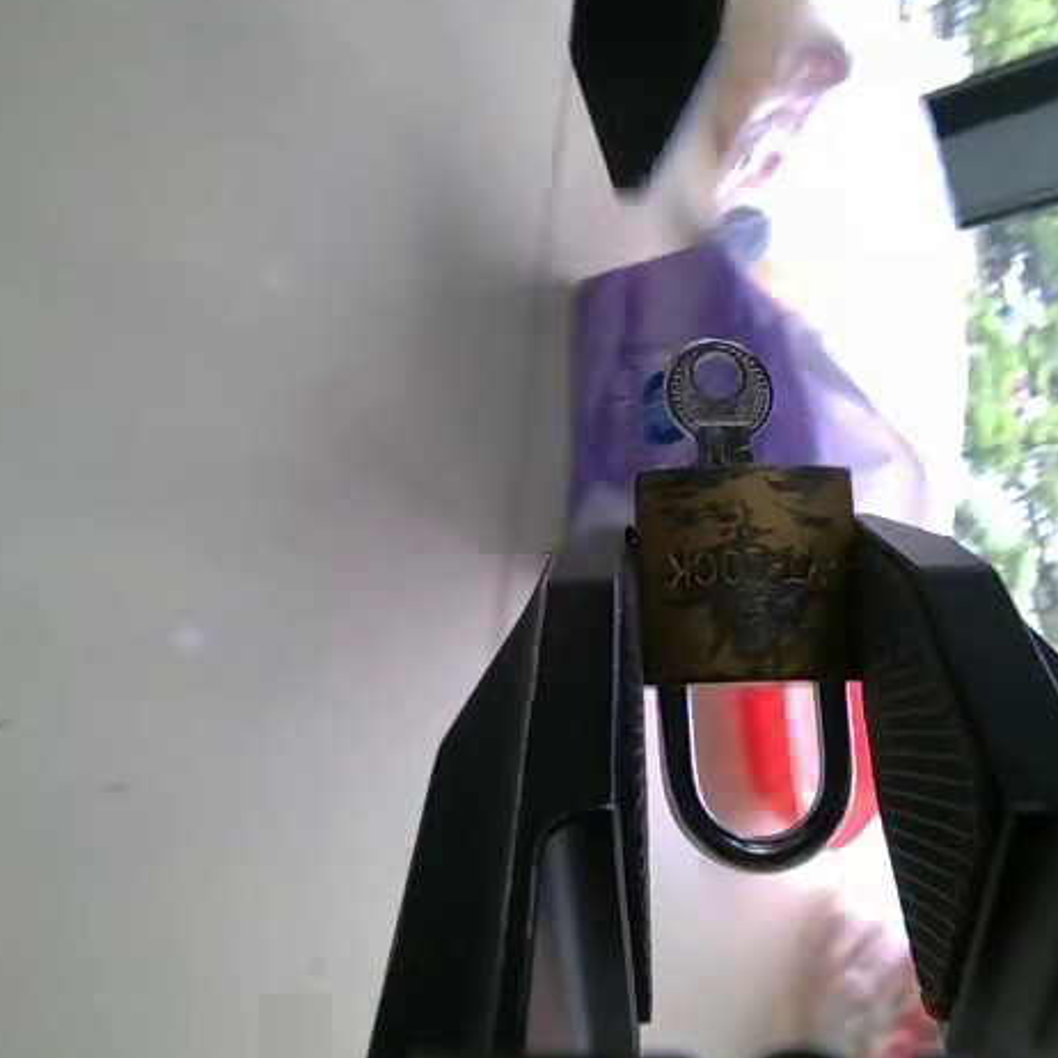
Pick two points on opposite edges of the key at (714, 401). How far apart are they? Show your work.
Actual size ~ 1.3 cm
Opposite edges: (665, 401), (772, 401)
Apparent size = 772 - 665 = 107 px
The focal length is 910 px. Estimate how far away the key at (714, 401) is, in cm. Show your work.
Depth = focal length * actual size / apparent size = 910 * 1.3 / 107 = 11.1 cm
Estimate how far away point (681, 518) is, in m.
0.096
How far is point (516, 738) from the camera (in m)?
0.065
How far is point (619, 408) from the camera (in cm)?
30.2
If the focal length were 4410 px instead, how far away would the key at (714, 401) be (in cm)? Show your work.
Depth = focal length * actual size / apparent size = 4410 * 1.3 / 107 = 53.6 cm
